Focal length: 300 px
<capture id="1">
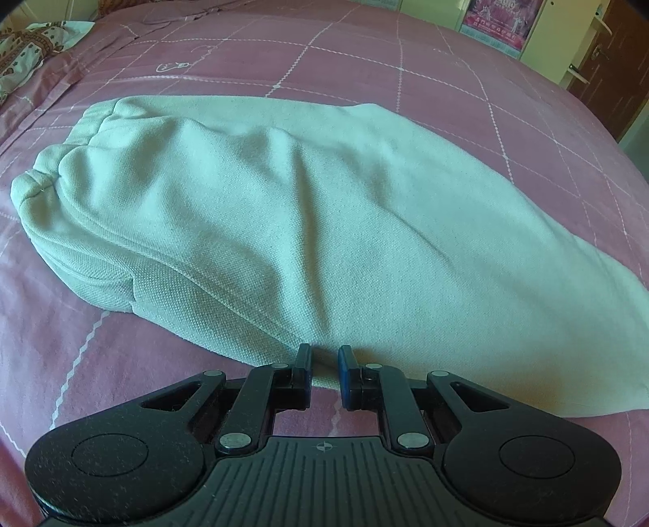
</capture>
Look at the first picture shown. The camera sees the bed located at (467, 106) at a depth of 36 cm.
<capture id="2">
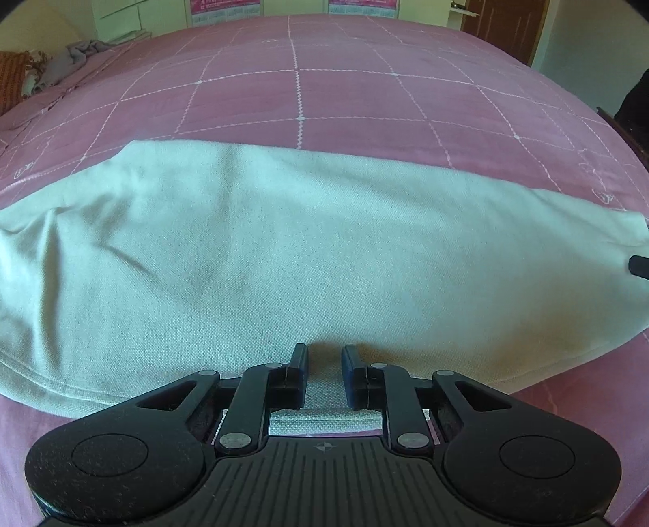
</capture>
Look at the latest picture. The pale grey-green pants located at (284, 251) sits 19 cm from the camera.
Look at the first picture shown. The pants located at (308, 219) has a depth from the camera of 19 cm.
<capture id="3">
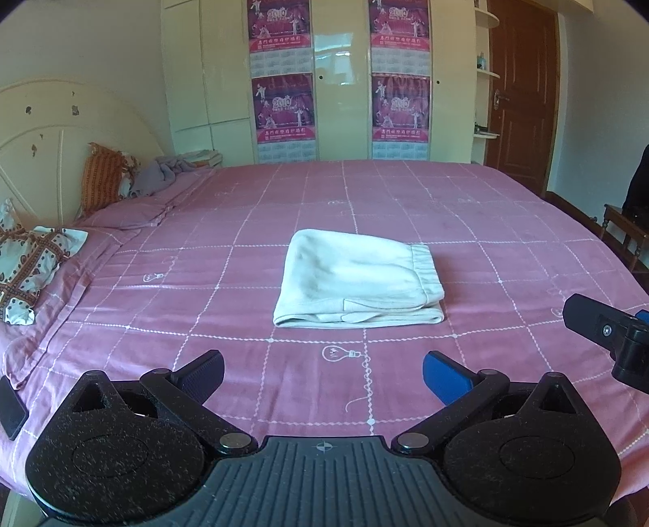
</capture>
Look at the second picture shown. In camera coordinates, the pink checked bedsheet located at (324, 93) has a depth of 34 cm.
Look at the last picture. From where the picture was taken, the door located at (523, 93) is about 187 cm away.
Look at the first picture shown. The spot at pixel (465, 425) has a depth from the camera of 6 cm.
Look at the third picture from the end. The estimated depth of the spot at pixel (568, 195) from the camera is 31 cm.
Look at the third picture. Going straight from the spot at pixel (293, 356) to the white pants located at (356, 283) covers 17 cm.
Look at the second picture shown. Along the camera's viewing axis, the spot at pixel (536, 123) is 36 cm out.
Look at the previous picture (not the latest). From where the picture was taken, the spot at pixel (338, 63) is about 40 cm away.
